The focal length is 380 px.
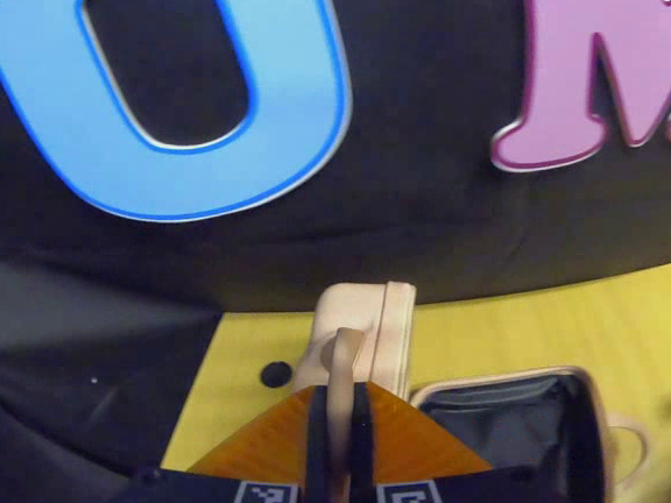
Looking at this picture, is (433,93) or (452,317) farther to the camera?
(452,317)

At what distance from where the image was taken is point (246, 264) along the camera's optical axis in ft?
1.435

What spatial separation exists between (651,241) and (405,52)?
1.607ft

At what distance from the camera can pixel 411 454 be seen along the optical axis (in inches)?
3.20

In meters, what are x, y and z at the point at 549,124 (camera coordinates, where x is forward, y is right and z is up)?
(0.253, 0.176, 0.115)

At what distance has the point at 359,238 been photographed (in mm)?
385

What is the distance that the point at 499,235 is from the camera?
15.18 inches

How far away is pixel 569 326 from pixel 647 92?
40.7 cm

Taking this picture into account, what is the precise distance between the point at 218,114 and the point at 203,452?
49.7cm

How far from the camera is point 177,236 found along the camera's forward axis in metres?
0.384

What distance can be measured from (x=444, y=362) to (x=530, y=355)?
0.129 meters

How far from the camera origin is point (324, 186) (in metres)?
0.318

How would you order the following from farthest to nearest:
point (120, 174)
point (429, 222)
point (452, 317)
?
point (452, 317) > point (429, 222) > point (120, 174)

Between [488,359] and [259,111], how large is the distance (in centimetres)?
47.0

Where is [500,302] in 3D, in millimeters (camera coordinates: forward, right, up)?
(553, 262, -97)

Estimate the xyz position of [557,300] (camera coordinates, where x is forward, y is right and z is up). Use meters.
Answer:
(0.525, 0.357, -0.100)

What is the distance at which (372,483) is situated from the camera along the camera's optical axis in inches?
2.68

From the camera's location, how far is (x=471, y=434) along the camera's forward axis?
386mm

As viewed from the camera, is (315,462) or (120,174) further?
(120,174)

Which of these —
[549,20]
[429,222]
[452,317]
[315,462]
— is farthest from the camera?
[452,317]

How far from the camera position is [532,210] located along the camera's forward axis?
0.346 meters

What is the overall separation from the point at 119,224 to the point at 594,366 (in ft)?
2.139

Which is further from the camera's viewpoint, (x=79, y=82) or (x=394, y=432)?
(x=79, y=82)
